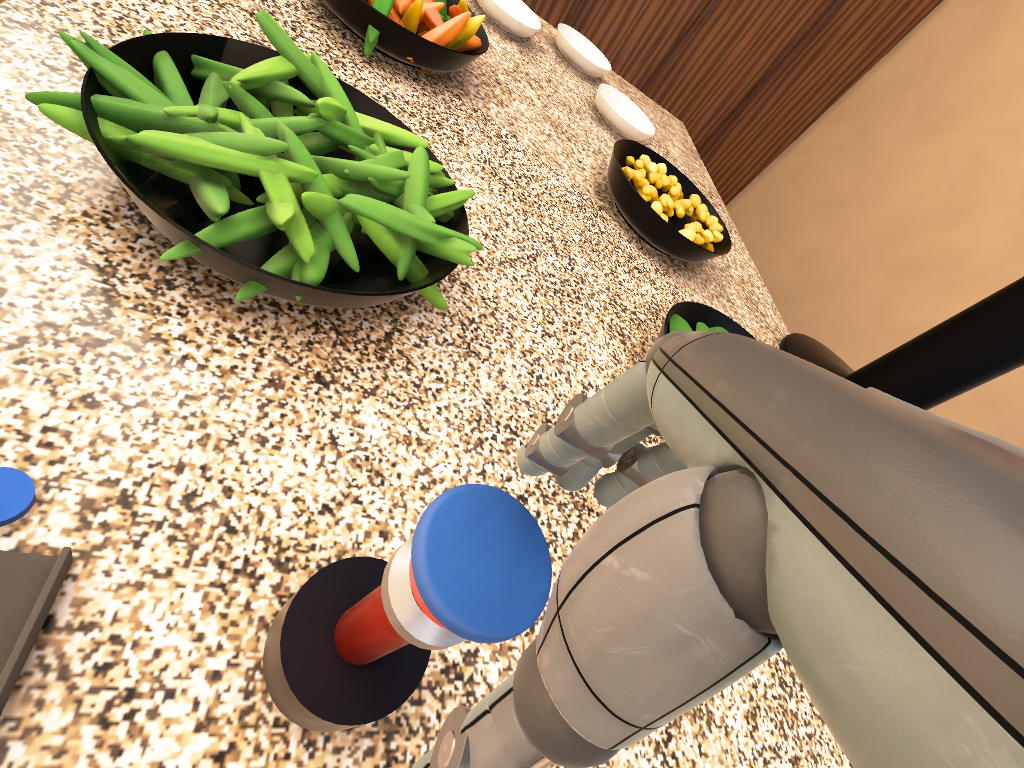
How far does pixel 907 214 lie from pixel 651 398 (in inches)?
97.90

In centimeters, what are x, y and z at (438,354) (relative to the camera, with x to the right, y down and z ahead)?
(-8.3, -3.3, 57.7)

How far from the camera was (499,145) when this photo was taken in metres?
0.956

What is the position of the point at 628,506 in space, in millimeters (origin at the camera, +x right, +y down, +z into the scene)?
(21, 23, 94)

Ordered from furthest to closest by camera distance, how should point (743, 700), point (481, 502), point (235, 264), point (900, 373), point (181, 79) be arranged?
point (900, 373) > point (743, 700) > point (181, 79) > point (235, 264) > point (481, 502)

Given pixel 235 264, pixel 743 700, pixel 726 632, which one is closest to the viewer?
pixel 726 632

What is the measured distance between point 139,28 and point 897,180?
8.227ft

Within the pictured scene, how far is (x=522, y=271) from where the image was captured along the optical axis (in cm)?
76.4

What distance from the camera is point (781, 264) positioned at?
242.5 cm

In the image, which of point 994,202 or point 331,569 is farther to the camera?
point 994,202

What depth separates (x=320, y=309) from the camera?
0.521 meters

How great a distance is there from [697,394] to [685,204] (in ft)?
3.843

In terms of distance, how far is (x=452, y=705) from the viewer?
0.386m

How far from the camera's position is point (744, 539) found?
3.06 inches

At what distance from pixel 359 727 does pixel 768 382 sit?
37.6 centimetres

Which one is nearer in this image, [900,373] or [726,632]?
[726,632]

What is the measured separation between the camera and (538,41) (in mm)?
1467

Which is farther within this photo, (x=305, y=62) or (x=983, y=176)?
(x=983, y=176)

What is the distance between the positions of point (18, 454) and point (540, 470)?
346 millimetres

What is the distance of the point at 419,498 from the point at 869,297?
2.208m

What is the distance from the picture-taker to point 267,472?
1.330 feet

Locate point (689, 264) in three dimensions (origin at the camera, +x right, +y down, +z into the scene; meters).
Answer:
(0.401, -0.270, 1.153)

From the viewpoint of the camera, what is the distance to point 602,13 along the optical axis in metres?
2.101
